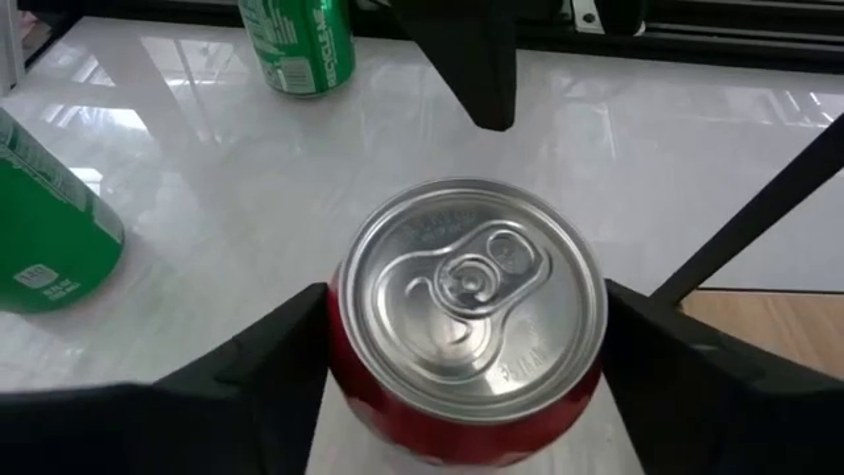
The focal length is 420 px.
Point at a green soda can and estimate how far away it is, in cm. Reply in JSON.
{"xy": [297, 28], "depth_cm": 25.0}
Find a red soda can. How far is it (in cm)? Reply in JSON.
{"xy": [467, 308], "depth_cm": 8.4}
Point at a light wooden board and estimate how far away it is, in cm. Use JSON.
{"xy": [789, 323], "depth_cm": 16.0}
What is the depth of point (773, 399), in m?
0.05
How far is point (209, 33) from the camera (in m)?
0.34
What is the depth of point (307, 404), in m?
0.09
